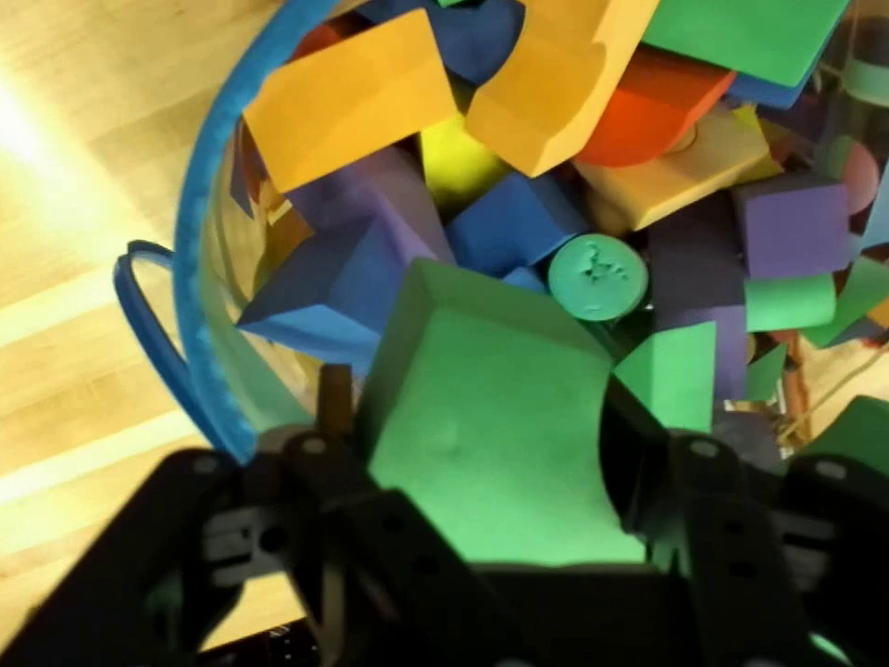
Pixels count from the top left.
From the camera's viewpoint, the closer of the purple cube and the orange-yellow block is the orange-yellow block.
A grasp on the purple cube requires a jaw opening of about four centimetres.
